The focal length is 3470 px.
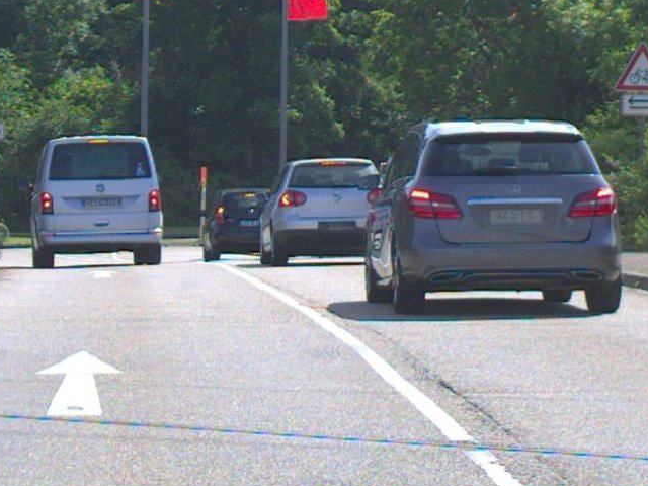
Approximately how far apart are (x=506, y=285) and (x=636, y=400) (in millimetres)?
7402

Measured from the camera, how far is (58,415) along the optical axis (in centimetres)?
1724

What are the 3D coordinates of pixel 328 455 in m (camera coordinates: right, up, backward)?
(0.02, -0.94, -15.50)

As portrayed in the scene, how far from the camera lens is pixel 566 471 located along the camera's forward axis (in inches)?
582

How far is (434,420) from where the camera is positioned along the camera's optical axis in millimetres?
17238

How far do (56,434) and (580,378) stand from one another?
4.93 metres

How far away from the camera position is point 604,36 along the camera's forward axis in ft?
213

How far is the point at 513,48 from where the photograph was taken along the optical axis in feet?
239

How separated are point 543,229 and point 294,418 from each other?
29.3 feet

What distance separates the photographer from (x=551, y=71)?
67328 mm

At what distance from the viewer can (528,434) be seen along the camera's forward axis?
16.5 m

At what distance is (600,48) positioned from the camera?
67.0 meters

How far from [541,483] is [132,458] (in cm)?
195

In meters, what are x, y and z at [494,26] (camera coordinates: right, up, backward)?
(3.54, 4.47, -72.24)

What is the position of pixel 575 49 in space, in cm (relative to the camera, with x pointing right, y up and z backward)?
(484, 371, -6702)

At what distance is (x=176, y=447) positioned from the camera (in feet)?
51.4
